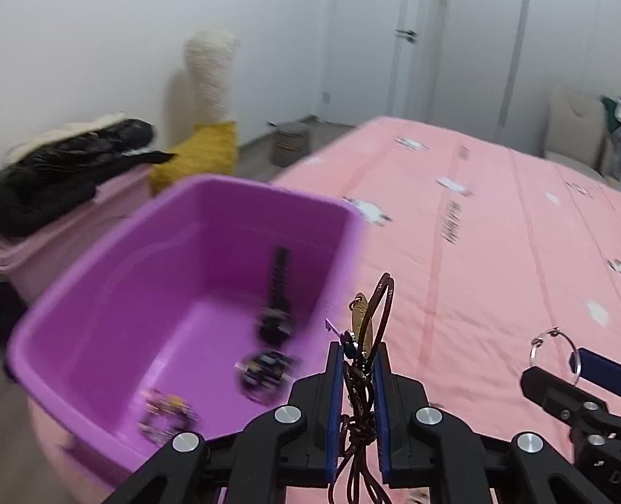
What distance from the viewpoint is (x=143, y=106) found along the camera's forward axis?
56.56 inches

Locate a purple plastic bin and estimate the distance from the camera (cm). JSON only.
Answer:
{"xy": [186, 254], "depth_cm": 44.1}

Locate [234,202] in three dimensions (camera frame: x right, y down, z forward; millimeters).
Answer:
(-104, -67, 440)

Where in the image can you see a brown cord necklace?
(364, 425)

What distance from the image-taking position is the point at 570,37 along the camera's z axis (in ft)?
4.185

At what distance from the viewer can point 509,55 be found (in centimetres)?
158.2

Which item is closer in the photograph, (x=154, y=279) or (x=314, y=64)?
(x=154, y=279)

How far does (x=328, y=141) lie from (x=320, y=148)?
215 mm

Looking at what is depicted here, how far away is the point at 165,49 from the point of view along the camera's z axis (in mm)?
1390

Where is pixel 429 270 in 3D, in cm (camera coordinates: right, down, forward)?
(21.9, 3.3, 58.3)

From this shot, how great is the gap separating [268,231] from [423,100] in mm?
2150

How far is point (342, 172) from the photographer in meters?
0.896

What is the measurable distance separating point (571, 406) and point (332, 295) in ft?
0.644

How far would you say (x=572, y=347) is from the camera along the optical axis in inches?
16.55

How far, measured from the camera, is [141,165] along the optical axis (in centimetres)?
104.7

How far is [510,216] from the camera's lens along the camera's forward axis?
2.548 feet

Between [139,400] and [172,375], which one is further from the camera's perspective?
[172,375]

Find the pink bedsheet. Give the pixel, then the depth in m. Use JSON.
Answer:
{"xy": [519, 243], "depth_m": 0.674}

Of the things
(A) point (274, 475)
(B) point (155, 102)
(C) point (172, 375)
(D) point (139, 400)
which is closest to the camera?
(A) point (274, 475)

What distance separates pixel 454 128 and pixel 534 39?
0.907 m
